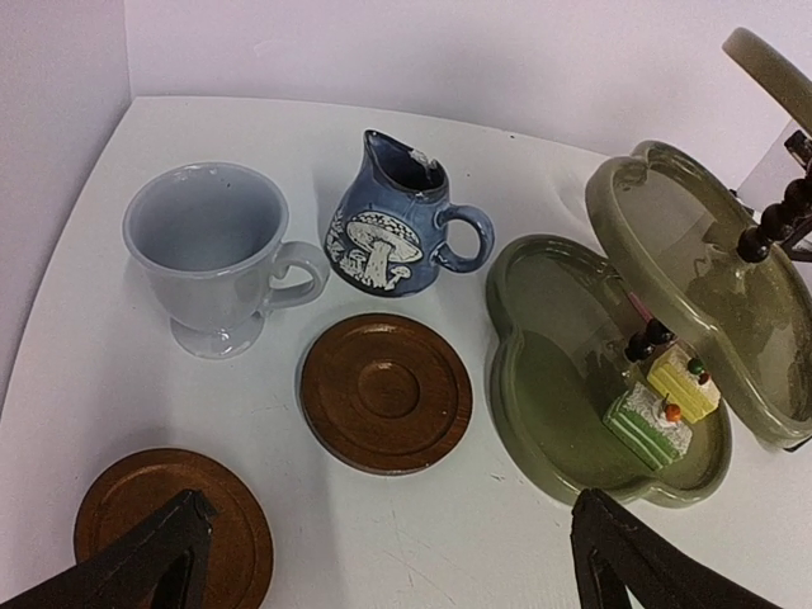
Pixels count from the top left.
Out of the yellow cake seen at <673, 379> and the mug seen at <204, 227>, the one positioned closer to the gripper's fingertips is the mug.
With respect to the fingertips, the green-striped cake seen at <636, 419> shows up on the right side of the frame.
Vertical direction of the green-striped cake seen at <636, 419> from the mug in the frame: down
